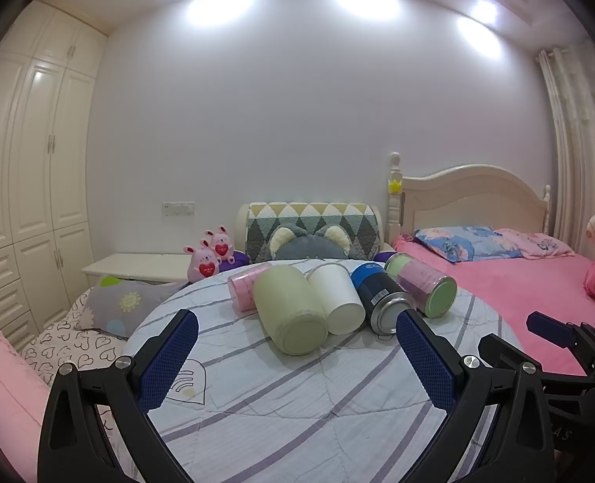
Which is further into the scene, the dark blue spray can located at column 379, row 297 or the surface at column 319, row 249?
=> The surface at column 319, row 249.
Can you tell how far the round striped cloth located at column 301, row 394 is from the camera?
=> Approximately 18.5 cm.
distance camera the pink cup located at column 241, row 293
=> Approximately 32.3 cm.
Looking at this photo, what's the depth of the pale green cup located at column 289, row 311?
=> Approximately 23.7 cm.
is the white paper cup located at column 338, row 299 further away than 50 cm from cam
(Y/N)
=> N.
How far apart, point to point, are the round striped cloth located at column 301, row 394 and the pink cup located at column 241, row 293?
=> Approximately 17.3 cm.
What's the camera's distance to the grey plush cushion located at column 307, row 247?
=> Approximately 102.7 cm.
